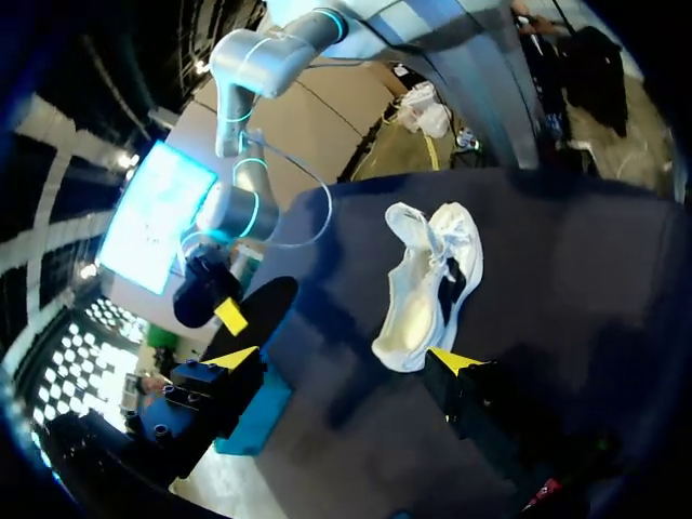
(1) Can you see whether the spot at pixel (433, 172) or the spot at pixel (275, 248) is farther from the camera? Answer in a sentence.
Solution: The spot at pixel (275, 248) is deeper.
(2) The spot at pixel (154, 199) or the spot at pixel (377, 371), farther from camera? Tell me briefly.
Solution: Farther: the spot at pixel (154, 199)
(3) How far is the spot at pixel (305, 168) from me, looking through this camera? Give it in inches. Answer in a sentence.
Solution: The depth is 85.5 inches.
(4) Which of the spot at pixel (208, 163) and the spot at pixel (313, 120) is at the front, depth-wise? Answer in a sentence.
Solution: The spot at pixel (208, 163) is the nearer one.
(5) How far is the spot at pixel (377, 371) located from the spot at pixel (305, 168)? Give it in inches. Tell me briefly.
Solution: Roughly 86.3 inches.
